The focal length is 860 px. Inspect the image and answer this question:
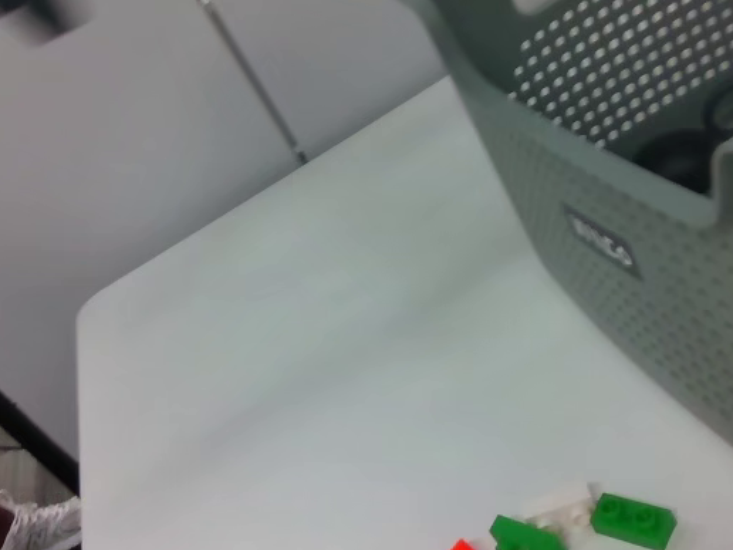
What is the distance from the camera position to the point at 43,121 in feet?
2.447

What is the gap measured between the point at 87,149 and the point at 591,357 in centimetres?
50.7

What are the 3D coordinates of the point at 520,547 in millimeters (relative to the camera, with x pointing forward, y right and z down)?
(374, 67, 119)

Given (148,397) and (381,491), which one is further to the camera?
(148,397)

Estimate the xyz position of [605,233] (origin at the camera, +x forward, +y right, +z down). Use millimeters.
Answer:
(339, 95, -16)

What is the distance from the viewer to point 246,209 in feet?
2.578

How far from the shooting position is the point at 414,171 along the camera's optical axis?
691mm

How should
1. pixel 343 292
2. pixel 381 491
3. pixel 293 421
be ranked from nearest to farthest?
pixel 381 491 < pixel 293 421 < pixel 343 292

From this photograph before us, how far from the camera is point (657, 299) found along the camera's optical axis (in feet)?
1.096

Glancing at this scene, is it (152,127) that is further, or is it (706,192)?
(152,127)

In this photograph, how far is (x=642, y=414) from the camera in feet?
1.334

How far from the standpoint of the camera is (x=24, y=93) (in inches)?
28.74

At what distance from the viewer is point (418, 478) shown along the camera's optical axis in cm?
44.4

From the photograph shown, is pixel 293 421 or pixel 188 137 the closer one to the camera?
pixel 293 421

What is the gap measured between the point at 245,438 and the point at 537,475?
0.664 feet

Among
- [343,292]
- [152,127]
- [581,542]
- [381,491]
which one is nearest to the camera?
[581,542]

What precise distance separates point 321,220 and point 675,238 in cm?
44.3

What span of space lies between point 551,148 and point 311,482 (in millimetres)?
249

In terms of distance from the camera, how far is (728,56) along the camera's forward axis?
1.718ft

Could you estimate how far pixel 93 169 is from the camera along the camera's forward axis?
0.779 meters

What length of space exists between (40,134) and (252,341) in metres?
0.290

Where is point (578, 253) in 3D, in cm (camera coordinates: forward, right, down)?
(39.5, 9.8, -1.0)

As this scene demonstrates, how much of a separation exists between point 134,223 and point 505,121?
1.758 feet
